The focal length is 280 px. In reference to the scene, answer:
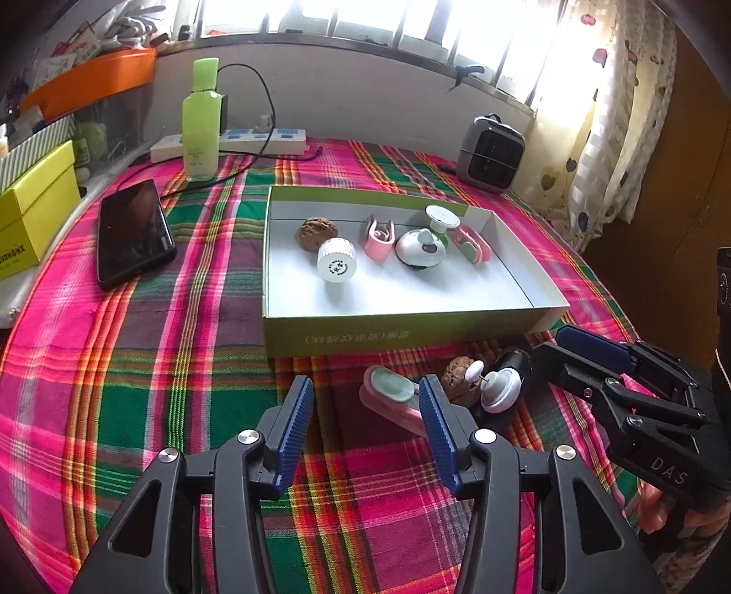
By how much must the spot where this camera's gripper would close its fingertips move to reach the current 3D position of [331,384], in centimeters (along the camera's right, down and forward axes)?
(-1.9, 0.6, 1.9)

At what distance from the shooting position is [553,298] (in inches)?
8.48

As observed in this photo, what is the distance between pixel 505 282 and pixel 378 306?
146 mm

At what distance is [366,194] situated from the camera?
24.0 centimetres

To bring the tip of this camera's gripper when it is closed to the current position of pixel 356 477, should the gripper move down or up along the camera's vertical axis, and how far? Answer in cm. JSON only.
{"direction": "down", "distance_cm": 4.6}

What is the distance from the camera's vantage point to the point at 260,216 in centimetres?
23.9

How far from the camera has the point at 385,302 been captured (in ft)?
0.65

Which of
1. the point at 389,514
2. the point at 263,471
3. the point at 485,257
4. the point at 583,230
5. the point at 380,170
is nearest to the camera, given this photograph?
the point at 263,471

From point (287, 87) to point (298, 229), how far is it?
434 millimetres

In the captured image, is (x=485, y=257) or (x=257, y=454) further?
(x=485, y=257)

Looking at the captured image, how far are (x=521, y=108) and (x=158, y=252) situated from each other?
0.85 meters

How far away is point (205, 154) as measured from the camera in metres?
0.25

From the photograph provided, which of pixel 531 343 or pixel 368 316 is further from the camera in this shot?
pixel 531 343

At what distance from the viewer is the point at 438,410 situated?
91 millimetres

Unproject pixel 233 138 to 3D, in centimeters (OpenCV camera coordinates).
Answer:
(-19.6, -25.6, 32.8)

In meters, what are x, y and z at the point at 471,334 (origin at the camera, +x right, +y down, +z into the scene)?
(0.072, 0.016, 0.182)

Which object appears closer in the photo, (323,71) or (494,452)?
(494,452)

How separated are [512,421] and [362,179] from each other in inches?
12.80

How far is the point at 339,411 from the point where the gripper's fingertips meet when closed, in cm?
2.5

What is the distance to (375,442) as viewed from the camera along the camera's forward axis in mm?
134

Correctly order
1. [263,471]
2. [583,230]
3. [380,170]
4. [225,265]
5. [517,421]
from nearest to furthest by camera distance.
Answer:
[263,471]
[517,421]
[225,265]
[380,170]
[583,230]

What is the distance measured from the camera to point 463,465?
0.07 m

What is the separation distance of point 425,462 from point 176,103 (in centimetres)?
69.1

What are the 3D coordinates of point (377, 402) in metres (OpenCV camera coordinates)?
(0.006, 0.046, 0.135)

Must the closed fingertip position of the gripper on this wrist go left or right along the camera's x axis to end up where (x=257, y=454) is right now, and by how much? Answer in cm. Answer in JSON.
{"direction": "left", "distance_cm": 3.1}

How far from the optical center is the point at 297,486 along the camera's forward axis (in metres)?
0.11

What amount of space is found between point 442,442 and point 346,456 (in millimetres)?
64
